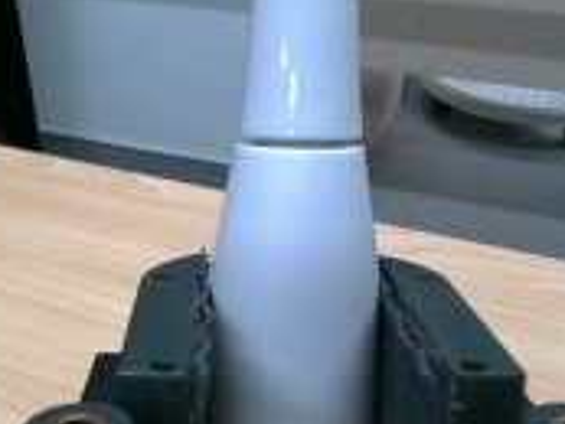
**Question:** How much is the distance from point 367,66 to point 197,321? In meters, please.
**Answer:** 1.361 meters

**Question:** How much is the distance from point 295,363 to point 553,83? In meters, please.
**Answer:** 1.326 meters

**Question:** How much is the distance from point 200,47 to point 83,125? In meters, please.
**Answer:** 0.381 meters

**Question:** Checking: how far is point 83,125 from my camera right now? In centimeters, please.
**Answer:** 166.0 centimeters

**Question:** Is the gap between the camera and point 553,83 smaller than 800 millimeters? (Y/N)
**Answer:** N

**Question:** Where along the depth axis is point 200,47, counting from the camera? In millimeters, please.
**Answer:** 1466 millimeters

